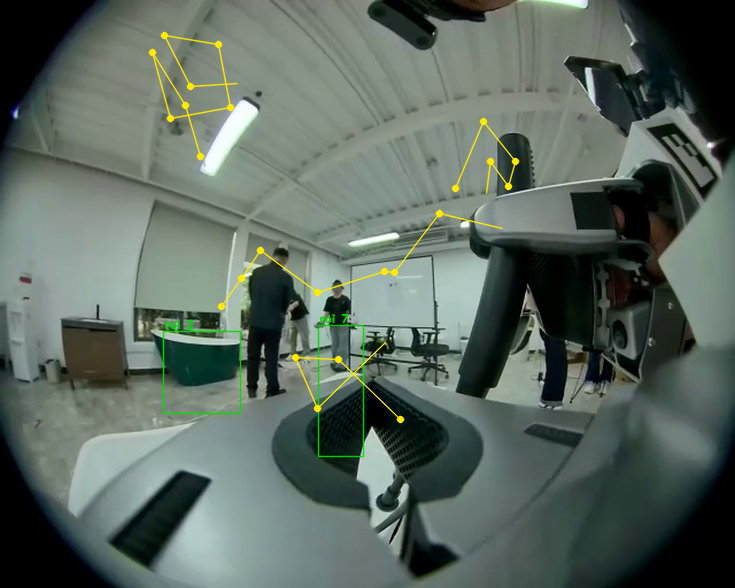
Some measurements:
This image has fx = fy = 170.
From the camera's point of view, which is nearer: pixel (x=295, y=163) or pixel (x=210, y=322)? pixel (x=295, y=163)
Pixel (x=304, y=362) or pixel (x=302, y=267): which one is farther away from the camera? pixel (x=302, y=267)
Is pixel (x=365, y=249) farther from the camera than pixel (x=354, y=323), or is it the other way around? pixel (x=365, y=249)
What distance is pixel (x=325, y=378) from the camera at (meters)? 2.43 metres
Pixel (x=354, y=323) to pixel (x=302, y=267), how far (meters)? 2.39 metres
